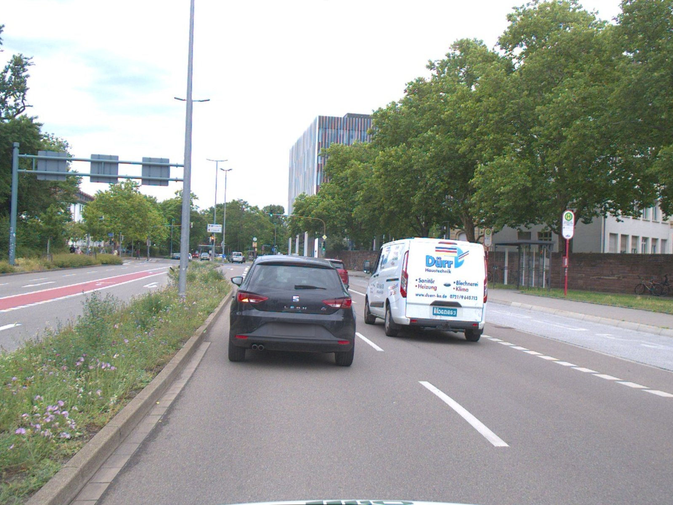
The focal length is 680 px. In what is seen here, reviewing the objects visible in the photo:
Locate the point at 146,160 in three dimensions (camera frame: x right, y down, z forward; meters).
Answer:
(-12.67, -5.83, 44.91)

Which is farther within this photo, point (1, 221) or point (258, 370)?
point (1, 221)

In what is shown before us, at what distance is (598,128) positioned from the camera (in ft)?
116

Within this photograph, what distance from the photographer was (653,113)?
35.7 metres

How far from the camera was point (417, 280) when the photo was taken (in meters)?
12.9

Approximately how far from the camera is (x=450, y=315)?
1295 centimetres

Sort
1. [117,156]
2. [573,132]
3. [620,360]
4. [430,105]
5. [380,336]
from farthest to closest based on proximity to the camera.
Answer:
[430,105], [117,156], [573,132], [380,336], [620,360]

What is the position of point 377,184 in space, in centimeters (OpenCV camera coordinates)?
(305, -483, 5056)

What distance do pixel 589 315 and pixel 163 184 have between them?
31.7 metres

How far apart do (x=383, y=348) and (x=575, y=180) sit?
32309 mm

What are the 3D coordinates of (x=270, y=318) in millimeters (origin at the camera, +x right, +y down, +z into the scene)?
(-811, 771, 8299)

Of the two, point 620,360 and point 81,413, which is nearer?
point 81,413

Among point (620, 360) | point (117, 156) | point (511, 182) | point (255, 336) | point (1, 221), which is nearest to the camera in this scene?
point (255, 336)

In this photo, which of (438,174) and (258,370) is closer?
(258,370)

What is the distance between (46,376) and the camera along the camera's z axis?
643 cm

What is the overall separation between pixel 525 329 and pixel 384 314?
4.90 m

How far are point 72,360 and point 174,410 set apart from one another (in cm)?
149

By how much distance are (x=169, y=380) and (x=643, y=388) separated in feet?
20.0

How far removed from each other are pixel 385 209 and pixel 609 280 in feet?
66.5

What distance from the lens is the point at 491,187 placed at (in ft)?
134

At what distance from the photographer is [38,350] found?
25.7ft

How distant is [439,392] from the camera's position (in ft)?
25.5

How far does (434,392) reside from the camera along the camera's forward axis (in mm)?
7667
